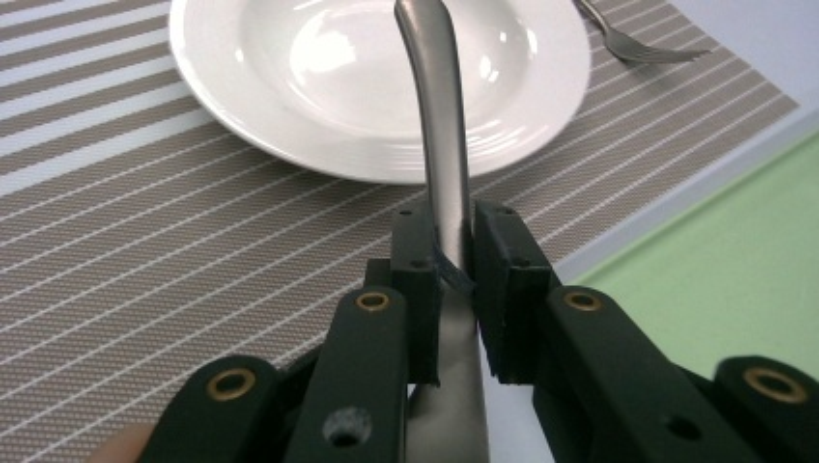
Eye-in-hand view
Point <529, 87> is 1 inch above the work surface.
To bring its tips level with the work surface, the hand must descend 3 inches.
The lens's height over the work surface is 7 inches.
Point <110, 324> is 0 inches above the work surface.
